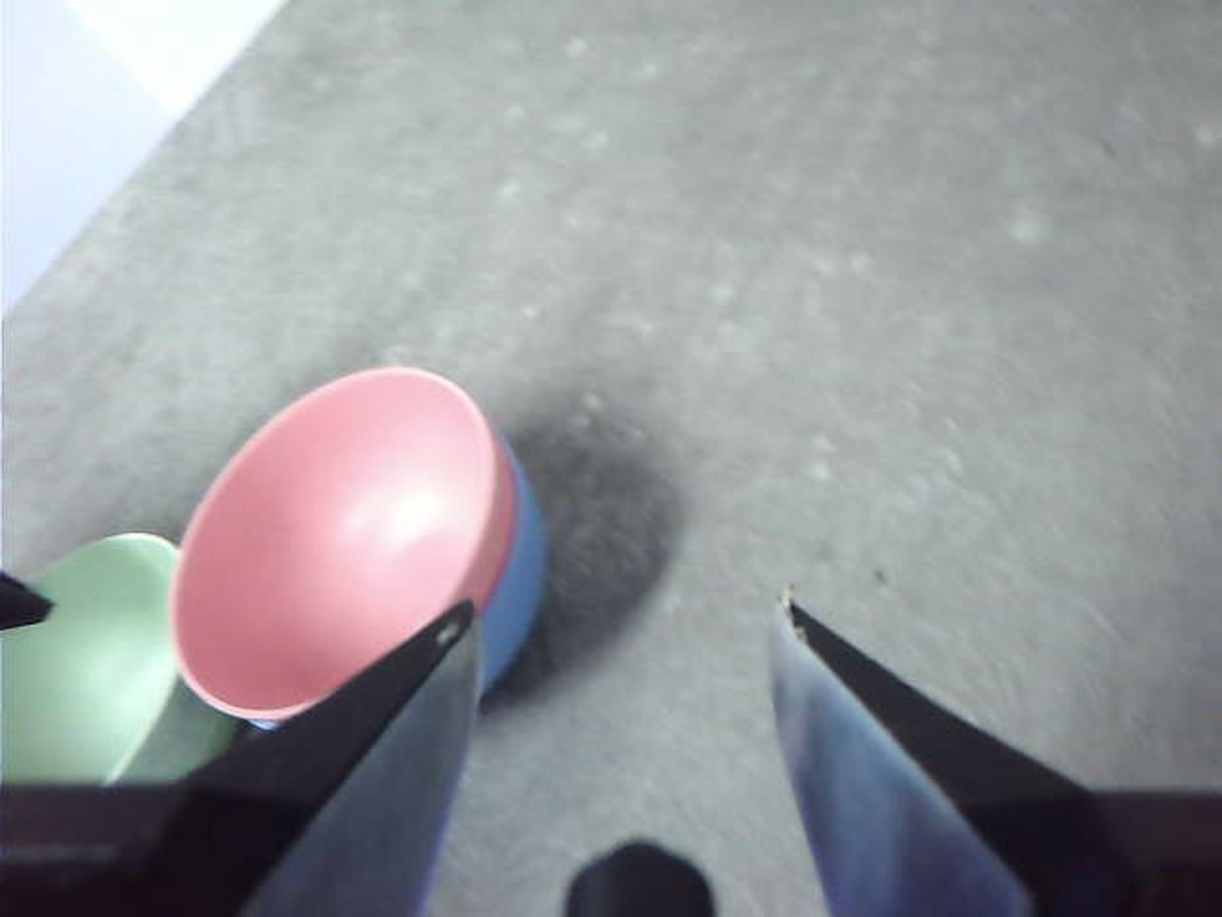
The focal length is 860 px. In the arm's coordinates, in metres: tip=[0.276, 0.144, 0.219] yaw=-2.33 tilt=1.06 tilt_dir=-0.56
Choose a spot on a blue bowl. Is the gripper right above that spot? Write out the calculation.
Blue bowl: pixel (518, 574)
Where the gripper would land: (818, 896)
Offset right in the image: about -0.087 m
Offset up in the image: about 0.098 m
Image right, in the arm's axes = (cos(yaw), sin(yaw)) = (cos(-2.33), sin(-2.33)) = (-0.688, -0.725)
Image up, in the arm's axes = (-sin(yaw), cos(yaw)) = (0.725, -0.688)
Move = offset right * image right + offset up * image up = -0.087 * (-0.688, -0.725) + 0.098 * (0.725, -0.688) = (0.131, -0.004) m
Goal = tip + move = (0.276, 0.144) + (0.131, -0.004) = (0.407, 0.140) m
Distance to move = sqrt(0.131^2 + (-0.004)^2) = 0.131 m
Lined up (within 0.02 m)? 0.131 >= 0.02, so no
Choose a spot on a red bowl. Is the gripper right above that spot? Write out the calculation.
Red bowl: pixel (344, 537)
Where the gripper would land: (818, 896)
Offset right in the image: about -0.190 m
Offset up in the image: about 0.149 m
Image right, in the arm's axes = (cos(yaw), sin(yaw)) = (cos(-2.33), sin(-2.33)) = (-0.688, -0.725)
Image up, in the arm's axes = (-sin(yaw), cos(yaw)) = (0.725, -0.688)
Move = offset right * image right + offset up * image up = -0.190 * (-0.688, -0.725) + 0.149 * (0.725, -0.688) = (0.239, 0.035) m
Goal = tip + move = (0.276, 0.144) + (0.239, 0.035) = (0.515, 0.179) m
Distance to move = sqrt(0.239^2 + 0.035^2) = 0.242 m
Lined up (within 0.02 m)? 0.242 >= 0.02, so no
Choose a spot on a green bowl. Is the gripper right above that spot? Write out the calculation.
Green bowl: pixel (84, 660)
Where the gripper would land: (818, 896)
Offset right in the image: about -0.359 m
Offset up in the image: about 0.125 m
Image right, in the arm's axes = (cos(yaw), sin(yaw)) = (cos(-2.33), sin(-2.33)) = (-0.688, -0.725)
Image up, in the arm's axes = (-sin(yaw), cos(yaw)) = (0.725, -0.688)
Move = offset right * image right + offset up * image up = -0.359 * (-0.688, -0.725) + 0.125 * (0.725, -0.688) = (0.338, 0.174) m
Goal = tip + move = (0.276, 0.144) + (0.338, 0.174) = (0.614, 0.318) m
Distance to move = sqrt(0.338^2 + 0.174^2) = 0.380 m
Lined up (within 0.02 m)? 0.380 >= 0.02, so no
